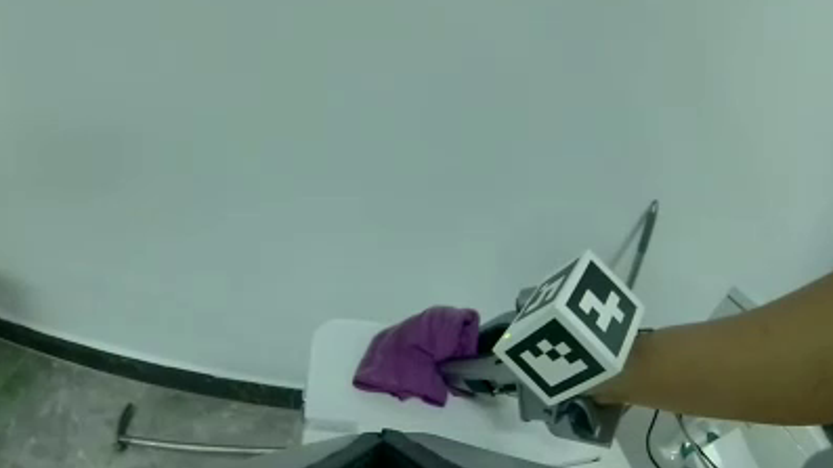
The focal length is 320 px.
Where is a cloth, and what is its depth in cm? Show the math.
Position in the image: (418, 355)
Opposite edges: (407, 397), (426, 311)
Size in the image = sqrt((426 - 407)^2 + (397 - 311)^2) = 88 px
Actual size ≈ 9.5 cm
Depth = focal length * actual size / size in the image = 320 * 9.5 / 88 = 34.5 cm
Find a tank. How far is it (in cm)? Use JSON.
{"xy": [336, 385], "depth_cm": 32.3}
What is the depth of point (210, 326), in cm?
66.8
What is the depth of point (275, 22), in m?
0.39
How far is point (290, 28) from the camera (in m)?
0.39
